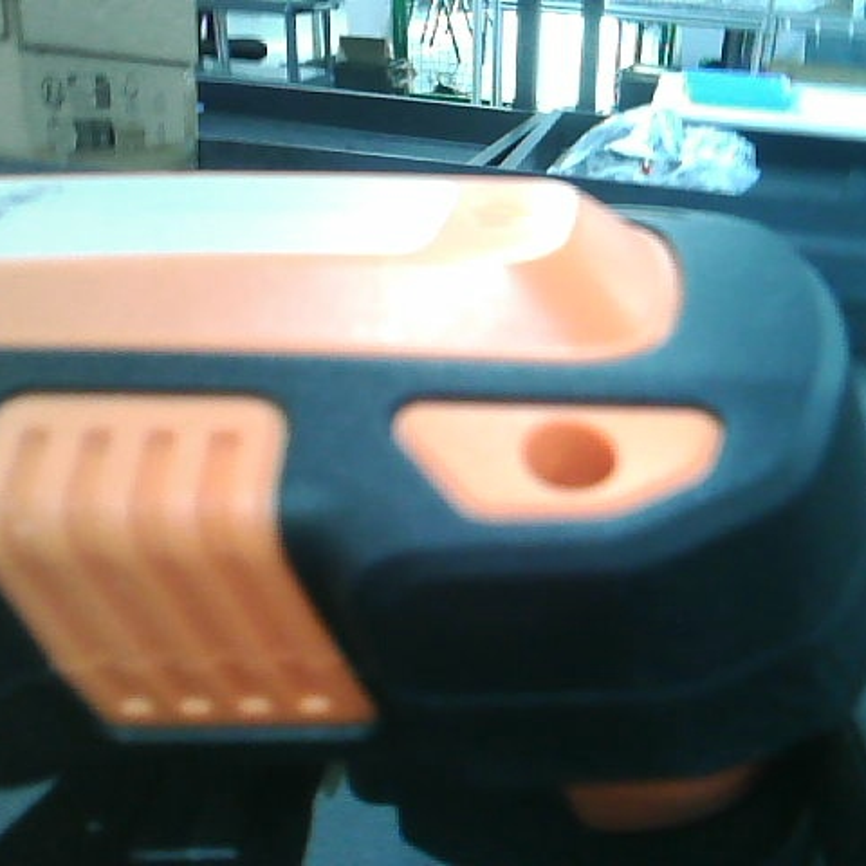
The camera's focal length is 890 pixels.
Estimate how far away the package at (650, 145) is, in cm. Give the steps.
Real size ~ 28.4 cm
Edges: (581, 138), (755, 157)
Size in pixels = sqrt((755 - 581)**2 + (157 - 138)**2) = 175 px
Depth = focal length * real size / size in pixels = 890 * 28.4 / 175 = 144.4 cm
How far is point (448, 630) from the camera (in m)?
0.060
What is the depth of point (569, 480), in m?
0.064
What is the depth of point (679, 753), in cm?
6.7
